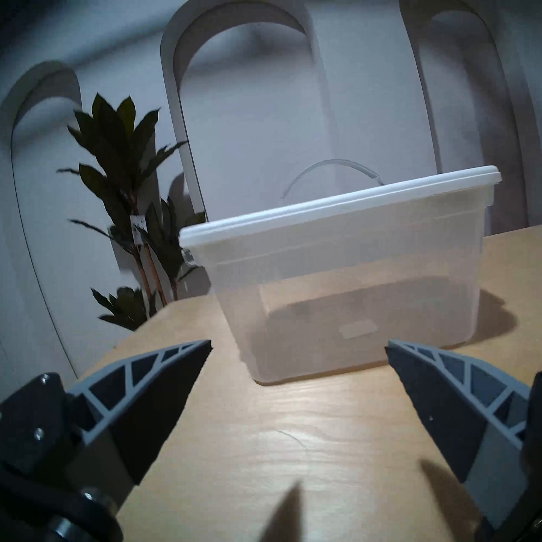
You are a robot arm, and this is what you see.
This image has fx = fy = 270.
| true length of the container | 23.5 cm |
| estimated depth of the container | 22.5 cm |
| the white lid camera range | 19.7 cm |
